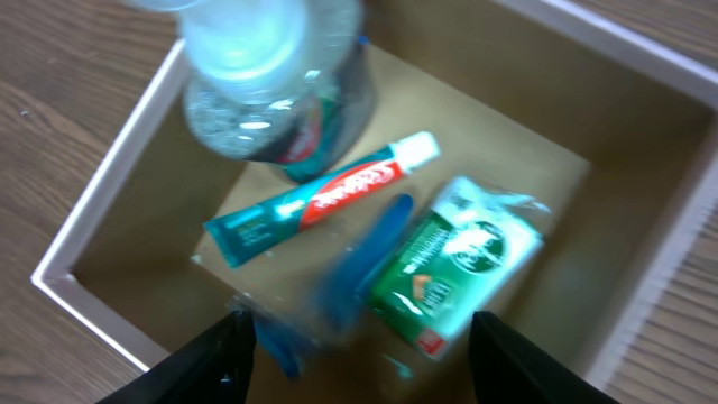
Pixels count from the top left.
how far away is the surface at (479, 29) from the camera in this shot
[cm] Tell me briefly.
Estimated at 16.0 cm.

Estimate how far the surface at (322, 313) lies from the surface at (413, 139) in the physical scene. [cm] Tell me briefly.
Approximately 11.9 cm.

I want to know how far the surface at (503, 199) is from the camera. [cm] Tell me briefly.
21.7 cm from the camera.

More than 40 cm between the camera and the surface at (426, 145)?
nope

